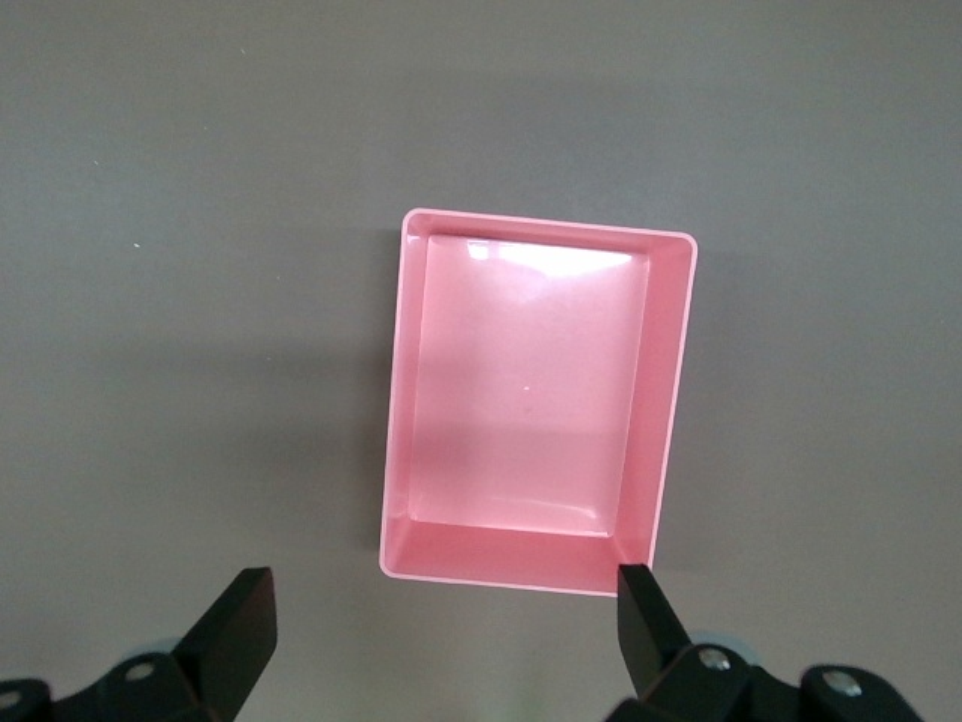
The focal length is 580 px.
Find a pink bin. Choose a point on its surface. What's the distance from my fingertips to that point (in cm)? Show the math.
Where the fingertips would meet: at (446, 575), depth: about 16.4 cm
Pink bin: at (532, 406), depth: about 59.0 cm
Ahead = object depth - fingertip depth = 59.0 - 16.4 = 42.6 cm
Right of the fingertips: about 6.0 cm
Down from the fingertips: about -1.6 cm
Distance = sqrt(ahead^2 + right^2 + down^2) = sqrt(42.6^2 + 6.0^2 + (-1.6)^2) = 43.1 cm
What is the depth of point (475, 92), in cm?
54.7
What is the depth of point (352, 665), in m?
0.640
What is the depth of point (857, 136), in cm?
54.7
